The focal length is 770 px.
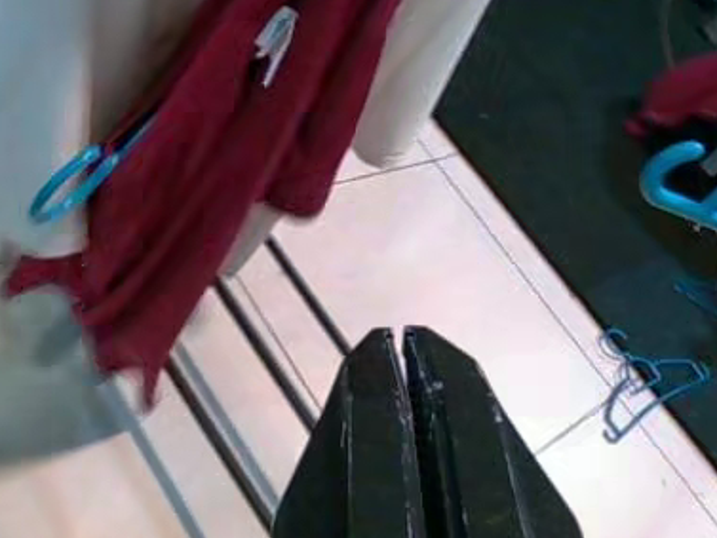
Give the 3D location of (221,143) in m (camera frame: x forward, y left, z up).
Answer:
(0.426, 0.077, 0.071)

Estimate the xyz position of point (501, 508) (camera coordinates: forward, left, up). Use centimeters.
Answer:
(7.4, -1.3, -2.3)

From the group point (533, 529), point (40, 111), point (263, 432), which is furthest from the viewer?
point (263, 432)

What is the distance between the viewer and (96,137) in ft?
1.323

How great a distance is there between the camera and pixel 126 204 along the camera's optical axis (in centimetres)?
42.7

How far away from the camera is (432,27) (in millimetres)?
547

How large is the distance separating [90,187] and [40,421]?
54.0 cm

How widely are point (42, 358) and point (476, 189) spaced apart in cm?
84.6

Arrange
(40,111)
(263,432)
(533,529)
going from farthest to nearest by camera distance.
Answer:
(263,432)
(40,111)
(533,529)

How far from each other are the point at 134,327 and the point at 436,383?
482mm

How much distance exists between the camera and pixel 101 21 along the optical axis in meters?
0.354

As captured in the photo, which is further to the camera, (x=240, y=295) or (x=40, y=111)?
(x=240, y=295)

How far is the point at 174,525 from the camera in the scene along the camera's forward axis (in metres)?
0.847

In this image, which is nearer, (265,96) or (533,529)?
(533,529)

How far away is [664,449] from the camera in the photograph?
1.261 m

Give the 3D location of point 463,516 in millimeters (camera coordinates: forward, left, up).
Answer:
(73, -10, -23)

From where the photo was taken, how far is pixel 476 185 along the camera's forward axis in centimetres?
143.7

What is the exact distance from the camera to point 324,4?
370 millimetres

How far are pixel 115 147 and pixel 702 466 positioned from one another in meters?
1.177

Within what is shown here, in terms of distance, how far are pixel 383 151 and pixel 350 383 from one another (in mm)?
583

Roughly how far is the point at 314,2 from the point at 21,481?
2.160ft

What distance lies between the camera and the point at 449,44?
1.867 ft
